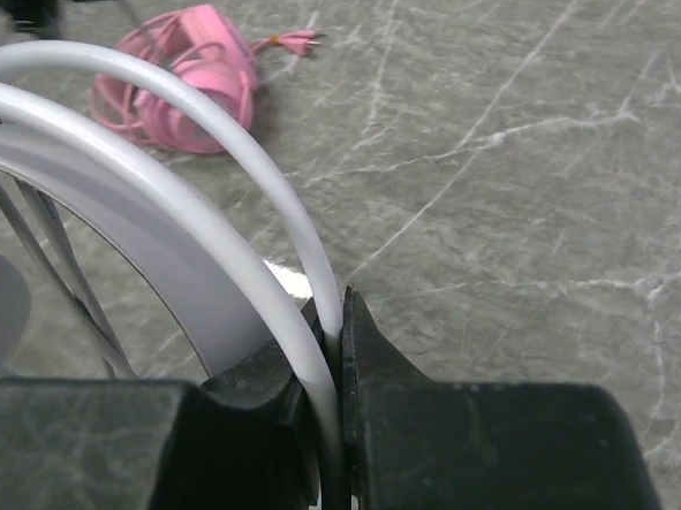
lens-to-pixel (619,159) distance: 46.0 cm
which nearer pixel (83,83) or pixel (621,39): pixel (621,39)
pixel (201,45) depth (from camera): 44.3 cm
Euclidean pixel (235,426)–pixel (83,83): 68.2 cm
